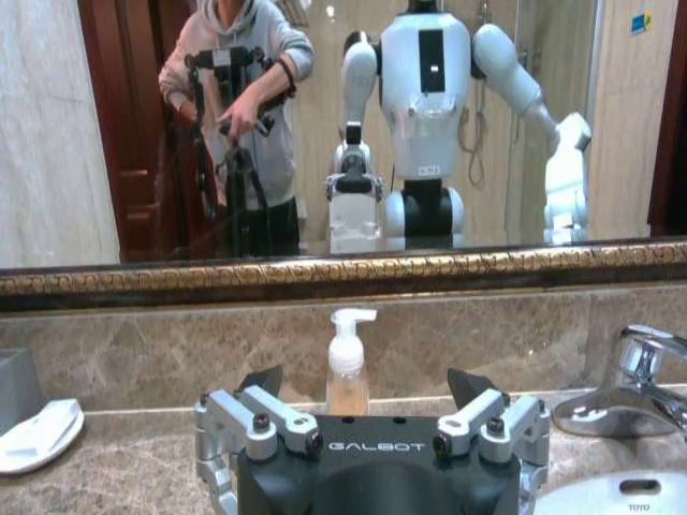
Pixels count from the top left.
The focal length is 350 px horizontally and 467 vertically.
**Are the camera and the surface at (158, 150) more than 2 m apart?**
no

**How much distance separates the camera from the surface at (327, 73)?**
It's about 2.18 m away.

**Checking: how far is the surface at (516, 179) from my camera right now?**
Somewhere near 2.20 m.

